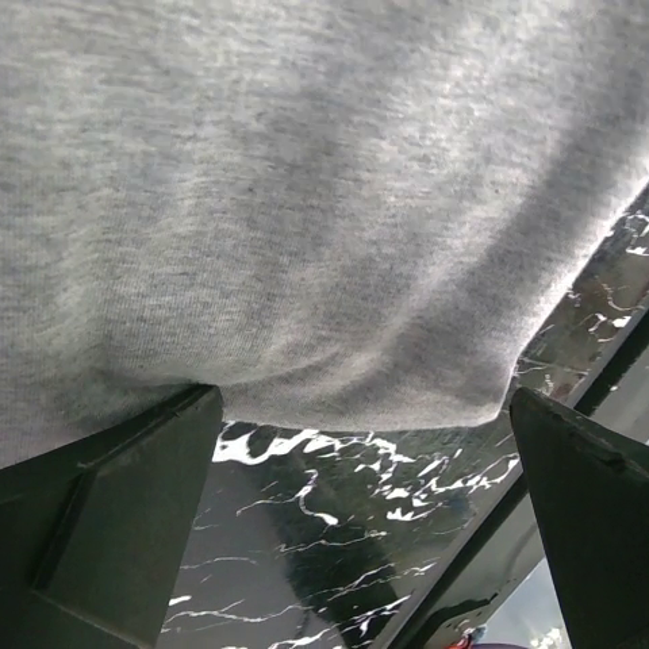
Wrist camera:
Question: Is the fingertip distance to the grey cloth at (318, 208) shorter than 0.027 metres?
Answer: No.

